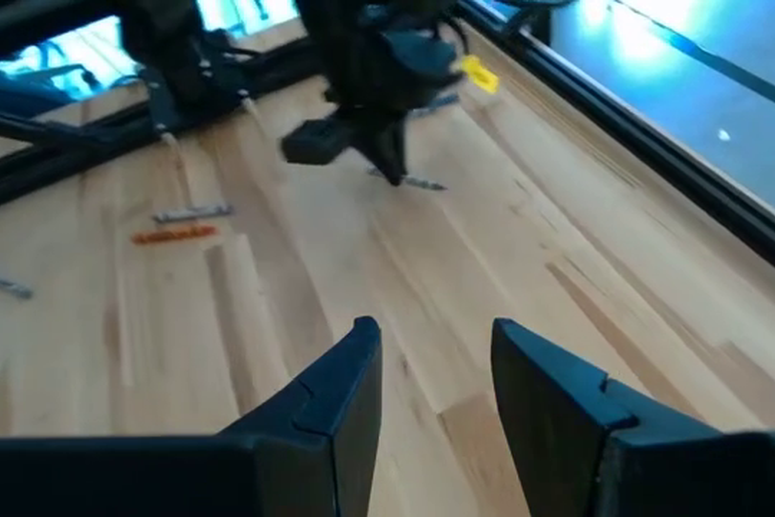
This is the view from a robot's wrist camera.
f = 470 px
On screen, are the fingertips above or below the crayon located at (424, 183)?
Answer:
Below
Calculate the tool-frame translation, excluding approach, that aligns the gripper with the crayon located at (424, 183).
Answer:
13 millimetres right and 37 millimetres down
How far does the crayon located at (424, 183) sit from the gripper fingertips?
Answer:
Around 364 millimetres
